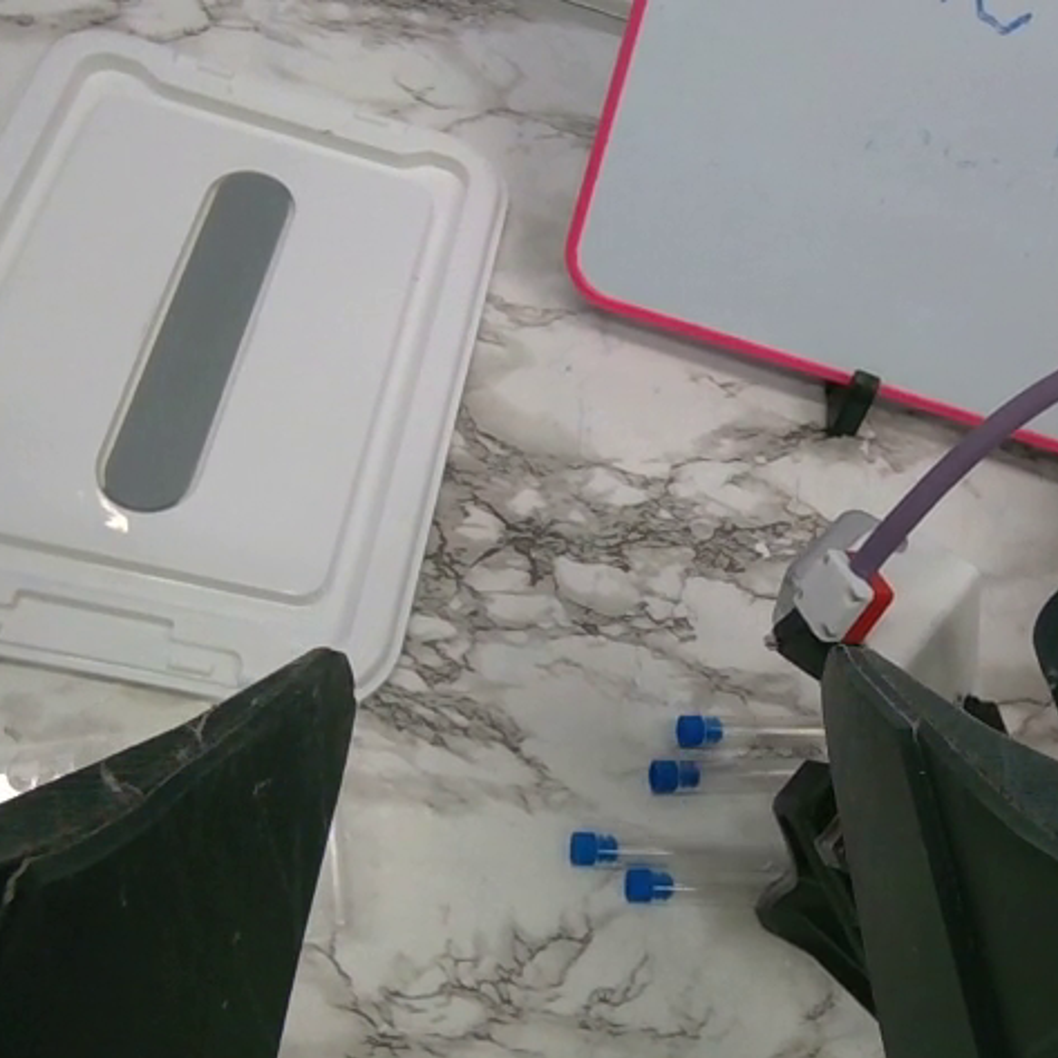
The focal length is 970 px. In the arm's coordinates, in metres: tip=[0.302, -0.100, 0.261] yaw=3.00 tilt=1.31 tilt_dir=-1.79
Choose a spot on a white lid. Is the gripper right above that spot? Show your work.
White lid: at (119, 493)
Spot straight below the gripper: (429, 857)
Gap right in the picture ≈ -0.129 m
Gap up in the picture ≈ 0.127 m
Picture right, in the arm's axes = (cos(yaw), sin(yaw)) = (cos(3.00), sin(3.00)) = (-0.990, 0.141)
Picture up, in the arm's axes = (-sin(yaw), cos(yaw)) = (-0.141, -0.990)
Move = gap right * picture right + gap up * picture up = -0.129 * (-0.990, 0.141) + 0.127 * (-0.141, -0.990) = (0.110, -0.144) m
Target = tip + move = (0.302, -0.100) + (0.110, -0.144) = (0.412, -0.244) m
Length of the move = sqrt(0.110^2 + (-0.144)^2) = 0.181 m
Lined up (within 0.02 m)? 0.181 >= 0.02, so no
